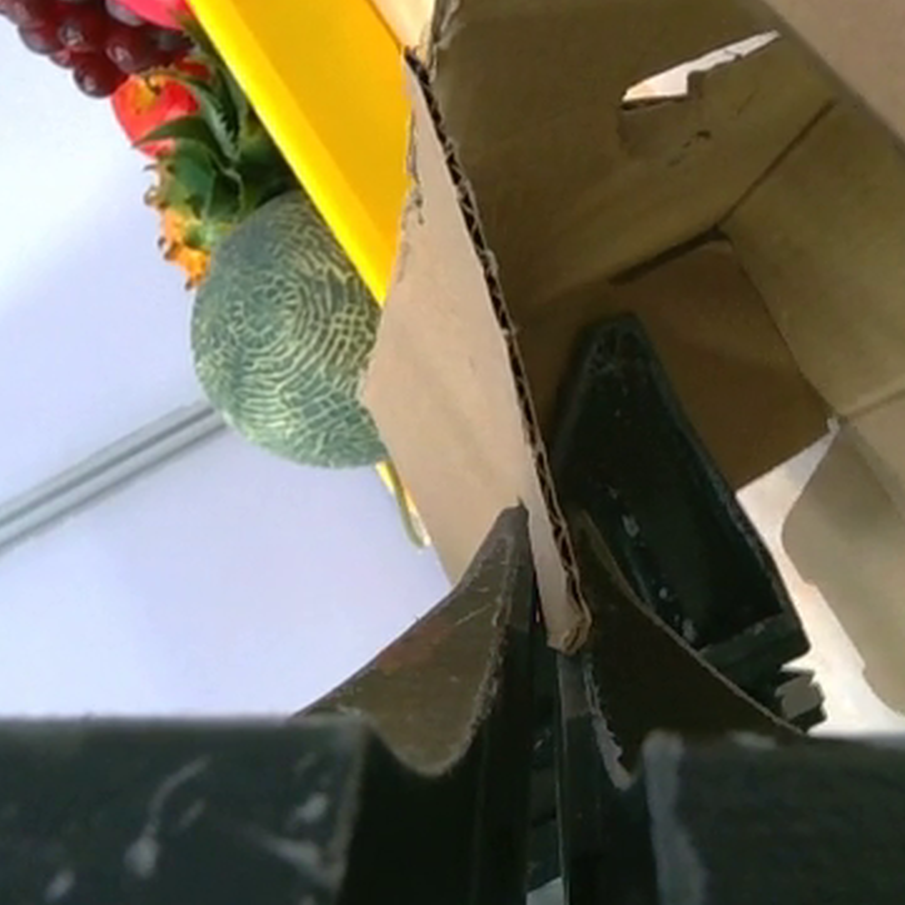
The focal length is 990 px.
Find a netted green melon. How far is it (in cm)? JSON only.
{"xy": [289, 369], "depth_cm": 37.5}
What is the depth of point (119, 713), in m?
0.863
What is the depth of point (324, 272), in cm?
37.4
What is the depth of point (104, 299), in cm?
79.4
